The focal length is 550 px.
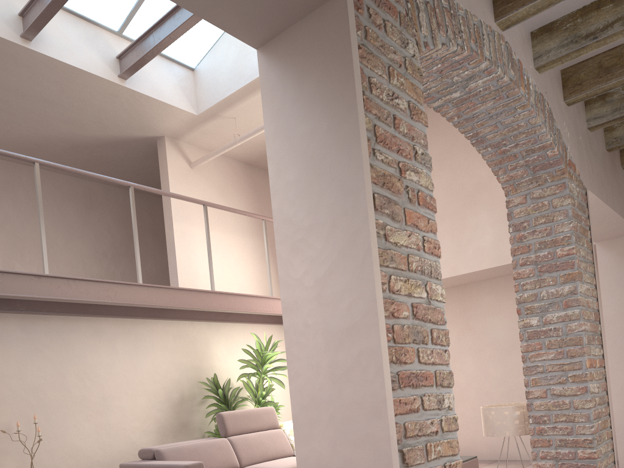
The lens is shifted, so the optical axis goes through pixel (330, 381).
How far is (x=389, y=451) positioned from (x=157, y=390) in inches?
193

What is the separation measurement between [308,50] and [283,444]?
181 inches

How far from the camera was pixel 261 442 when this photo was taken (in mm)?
5760

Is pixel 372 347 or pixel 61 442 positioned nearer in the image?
pixel 372 347

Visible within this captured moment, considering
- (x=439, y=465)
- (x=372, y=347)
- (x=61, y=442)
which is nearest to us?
(x=372, y=347)

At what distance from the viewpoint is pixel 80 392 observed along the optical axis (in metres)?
5.40

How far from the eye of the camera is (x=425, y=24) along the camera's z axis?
2.03 meters

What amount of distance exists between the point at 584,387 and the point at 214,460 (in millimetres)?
3308

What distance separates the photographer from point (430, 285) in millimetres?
1888

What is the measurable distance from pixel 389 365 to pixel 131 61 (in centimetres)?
521

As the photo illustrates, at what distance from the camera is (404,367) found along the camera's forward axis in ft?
5.67

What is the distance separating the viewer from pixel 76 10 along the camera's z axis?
5.09 metres

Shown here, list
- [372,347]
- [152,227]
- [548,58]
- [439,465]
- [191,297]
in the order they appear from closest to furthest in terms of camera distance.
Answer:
1. [372,347]
2. [439,465]
3. [548,58]
4. [191,297]
5. [152,227]

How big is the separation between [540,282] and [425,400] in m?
2.10

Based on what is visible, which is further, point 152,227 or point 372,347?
point 152,227

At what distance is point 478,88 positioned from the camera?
8.98 feet

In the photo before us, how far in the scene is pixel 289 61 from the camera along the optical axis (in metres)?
1.79

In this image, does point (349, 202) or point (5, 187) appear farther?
point (5, 187)

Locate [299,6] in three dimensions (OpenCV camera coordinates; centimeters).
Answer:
(-10, -115, 169)

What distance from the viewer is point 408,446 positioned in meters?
1.70

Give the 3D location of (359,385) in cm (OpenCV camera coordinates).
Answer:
(9, 1, 167)

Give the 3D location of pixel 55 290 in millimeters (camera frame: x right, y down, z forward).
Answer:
(-2291, -758, 4592)

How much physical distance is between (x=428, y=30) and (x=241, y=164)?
232 inches
